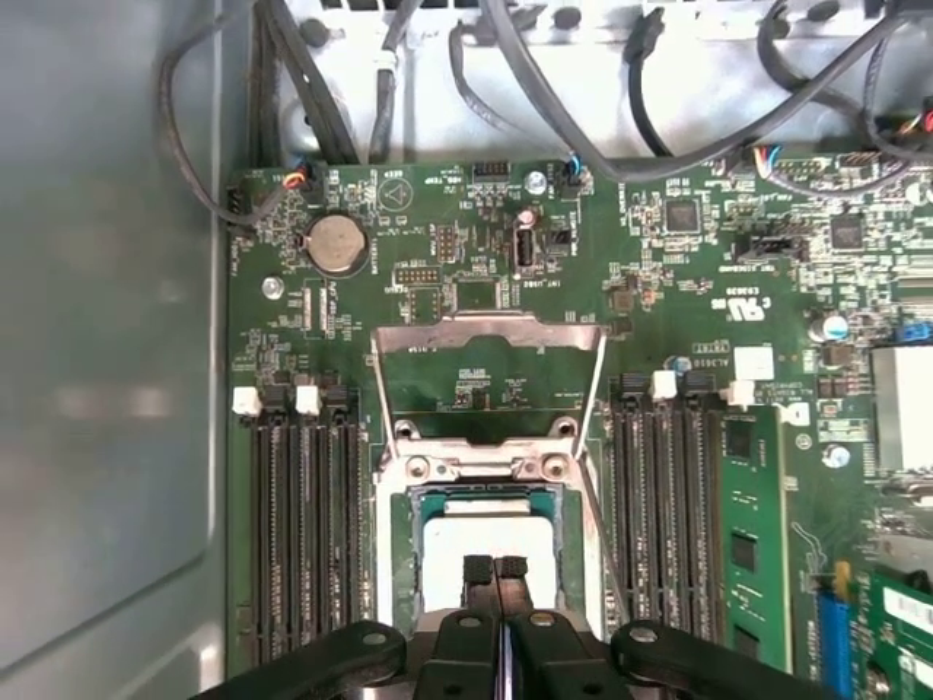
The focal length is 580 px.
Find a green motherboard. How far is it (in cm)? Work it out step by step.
Location: (458, 295)
Endpoints: (229, 429), (876, 429)
Size in pixels = 876 - 229 = 647 px
Real size: about 22.4 cm
Depth = focal length * real size / size in pixels = 580 * 22.4 / 647 = 20.1 cm
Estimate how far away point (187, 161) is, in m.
0.17
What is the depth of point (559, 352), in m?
0.20
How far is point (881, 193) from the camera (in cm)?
20.4
